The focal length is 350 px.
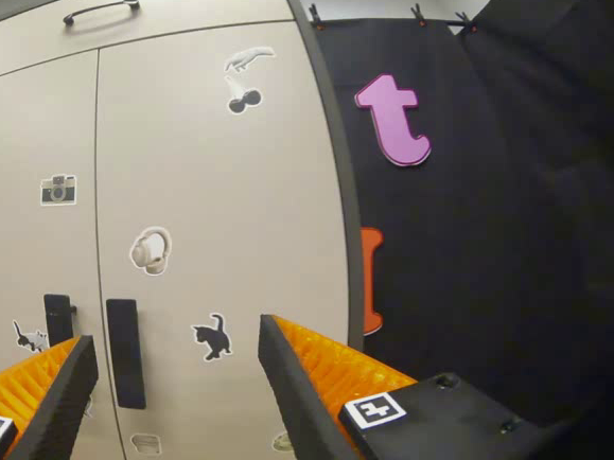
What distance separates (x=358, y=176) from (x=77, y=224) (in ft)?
2.18

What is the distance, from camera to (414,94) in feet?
2.79

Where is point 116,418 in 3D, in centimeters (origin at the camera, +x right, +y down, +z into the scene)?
(-19.4, 27.2, 31.0)

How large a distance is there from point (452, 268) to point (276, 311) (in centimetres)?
66.2

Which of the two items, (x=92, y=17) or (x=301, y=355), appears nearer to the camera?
(x=301, y=355)

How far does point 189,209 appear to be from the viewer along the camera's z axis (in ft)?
1.06

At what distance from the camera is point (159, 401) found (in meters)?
0.32

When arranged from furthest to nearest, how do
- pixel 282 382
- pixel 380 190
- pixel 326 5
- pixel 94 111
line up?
pixel 326 5 > pixel 380 190 > pixel 94 111 > pixel 282 382

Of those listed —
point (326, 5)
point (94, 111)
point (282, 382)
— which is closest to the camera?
point (282, 382)

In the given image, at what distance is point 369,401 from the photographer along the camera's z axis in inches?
3.55

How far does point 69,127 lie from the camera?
0.995 feet

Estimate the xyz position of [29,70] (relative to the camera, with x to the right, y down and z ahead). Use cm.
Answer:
(-35.5, -24.7, 29.4)

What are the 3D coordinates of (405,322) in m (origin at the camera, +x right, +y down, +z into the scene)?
(0.275, 0.268, 0.840)

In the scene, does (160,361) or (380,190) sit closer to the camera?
(160,361)

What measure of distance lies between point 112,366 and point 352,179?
0.32 metres

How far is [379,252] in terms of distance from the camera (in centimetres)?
83.6

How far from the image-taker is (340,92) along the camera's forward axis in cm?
83.7

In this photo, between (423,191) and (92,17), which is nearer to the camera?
(92,17)

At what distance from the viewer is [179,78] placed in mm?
330

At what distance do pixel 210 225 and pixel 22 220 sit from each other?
226 millimetres

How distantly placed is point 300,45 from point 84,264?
383 millimetres

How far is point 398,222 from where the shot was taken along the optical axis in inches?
32.97

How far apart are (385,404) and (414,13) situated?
122.2cm
